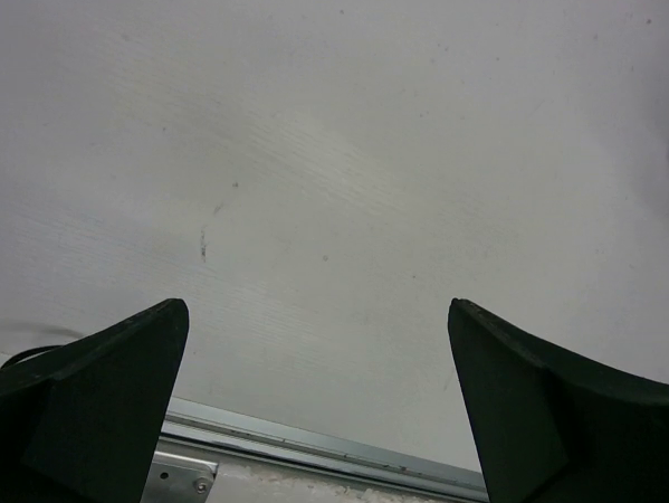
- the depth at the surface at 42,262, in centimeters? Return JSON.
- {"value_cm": 28.5}
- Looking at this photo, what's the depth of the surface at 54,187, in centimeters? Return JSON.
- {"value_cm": 27.9}
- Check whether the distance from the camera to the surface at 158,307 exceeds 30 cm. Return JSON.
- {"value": false}
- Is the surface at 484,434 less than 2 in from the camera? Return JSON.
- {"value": false}
